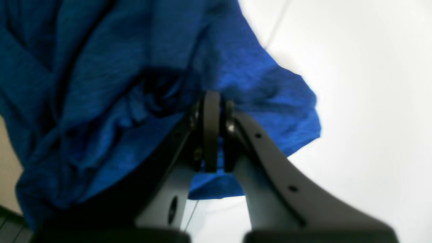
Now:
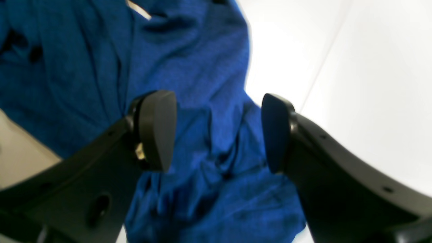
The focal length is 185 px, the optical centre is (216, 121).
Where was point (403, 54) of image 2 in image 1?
out of view
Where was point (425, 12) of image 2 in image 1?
out of view
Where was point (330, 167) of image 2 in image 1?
on the gripper
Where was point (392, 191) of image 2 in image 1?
on the gripper
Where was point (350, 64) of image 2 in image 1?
out of view
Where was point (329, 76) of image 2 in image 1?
out of view
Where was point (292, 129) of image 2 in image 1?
on the gripper
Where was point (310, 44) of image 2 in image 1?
out of view
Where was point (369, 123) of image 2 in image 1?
out of view
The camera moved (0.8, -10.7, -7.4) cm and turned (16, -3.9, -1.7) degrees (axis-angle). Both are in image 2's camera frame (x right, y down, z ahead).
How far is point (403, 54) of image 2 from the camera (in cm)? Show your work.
Same point in image 1: out of view, so can't triangulate
Estimated depth ≈ 20.8 cm
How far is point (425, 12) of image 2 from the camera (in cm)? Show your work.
Same point in image 1: out of view, so can't triangulate
Estimated depth ≈ 20.4 cm
